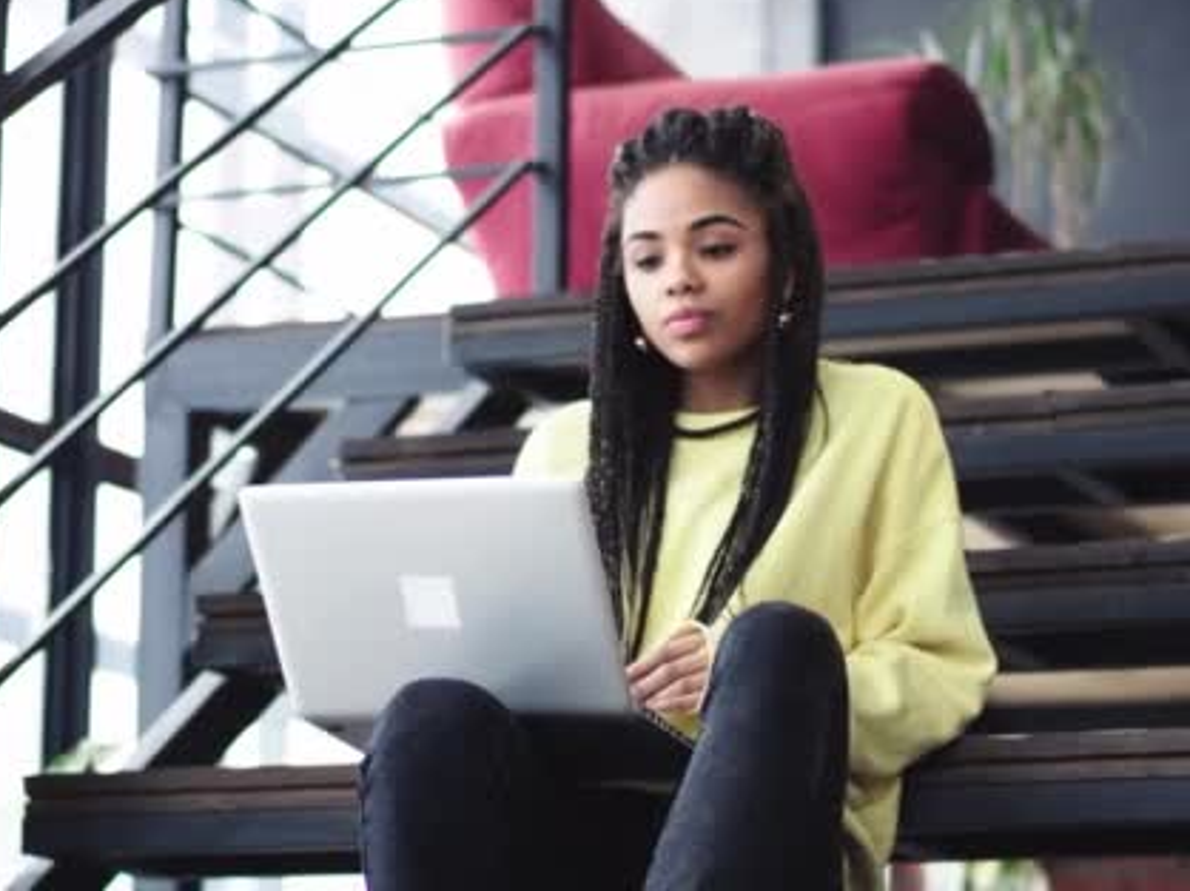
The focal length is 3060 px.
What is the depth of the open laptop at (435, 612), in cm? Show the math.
Opposite edges: (263, 605), (607, 592)
Physical span ~ 24.1 cm
Span in pixels = sqrt((607 - 263)**2 + (605 - 592)**2) = 344 px
Depth = focal length * physical span / span in pixels = 3060 * 24.1 / 344 = 214.4 cm
